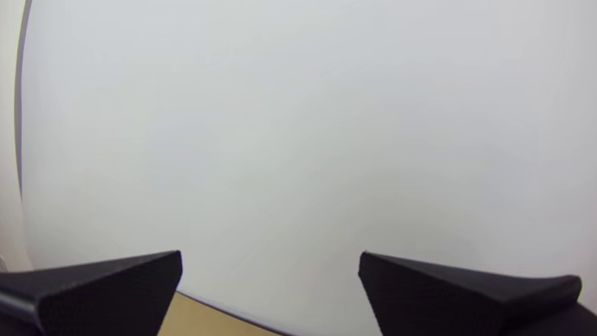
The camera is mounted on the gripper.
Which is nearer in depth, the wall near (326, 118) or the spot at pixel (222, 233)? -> wall near (326, 118)
